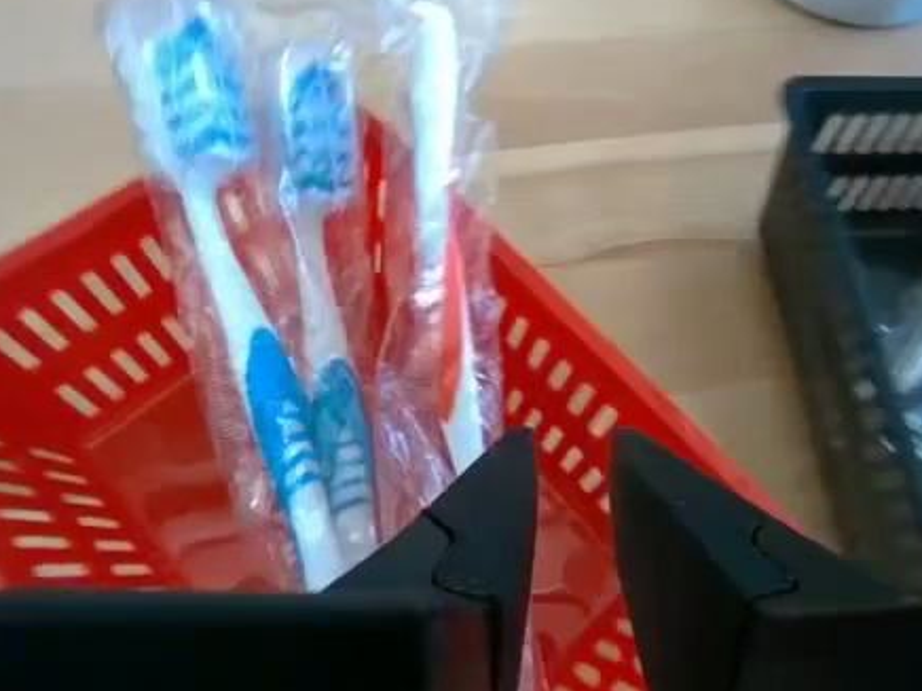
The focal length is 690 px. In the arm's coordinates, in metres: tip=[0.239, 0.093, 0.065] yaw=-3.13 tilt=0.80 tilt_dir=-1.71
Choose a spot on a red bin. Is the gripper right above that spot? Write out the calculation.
Red bin: at (34, 394)
Spot straight below the gripper: (501, 537)
Gap right in the picture: about -0.111 m
Gap up in the picture: about 0.025 m
Picture right, in the arm's axes = (cos(yaw), sin(yaw)) = (cos(-3.13), sin(-3.13)) = (-1.000, -0.012)
Picture up, in the arm's axes = (-sin(yaw), cos(yaw)) = (0.012, -1.000)
Move = gap right * picture right + gap up * picture up = -0.111 * (-1.000, -0.012) + 0.025 * (0.012, -1.000) = (0.111, -0.024) m
Goal = tip + move = (0.239, 0.093) + (0.111, -0.024) = (0.350, 0.069) m
Distance to move = sqrt(0.111^2 + (-0.024)^2) = 0.114 m
Lined up (within 0.02 m)? 0.114 >= 0.02, so no
